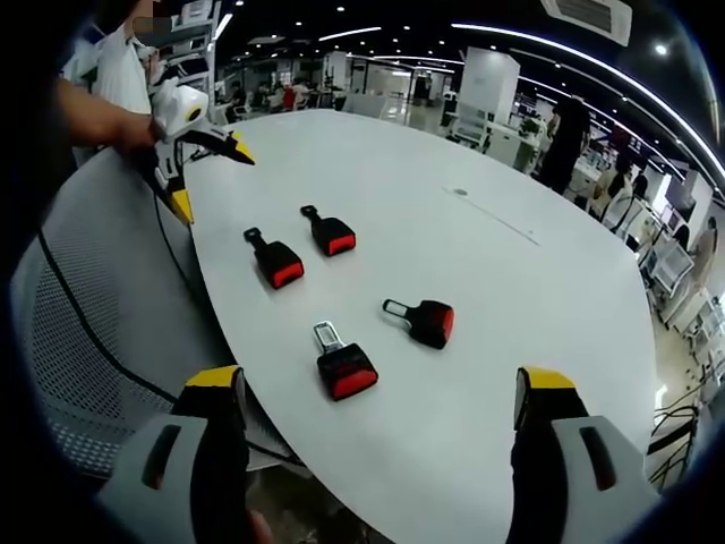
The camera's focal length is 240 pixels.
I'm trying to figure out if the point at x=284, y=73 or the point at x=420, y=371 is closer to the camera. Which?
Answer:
the point at x=420, y=371
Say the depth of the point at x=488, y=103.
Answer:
289.5 centimeters
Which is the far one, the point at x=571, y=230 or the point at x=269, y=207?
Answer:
the point at x=571, y=230
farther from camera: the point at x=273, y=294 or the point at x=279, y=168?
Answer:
the point at x=279, y=168
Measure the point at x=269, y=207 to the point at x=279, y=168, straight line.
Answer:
25.4 centimeters
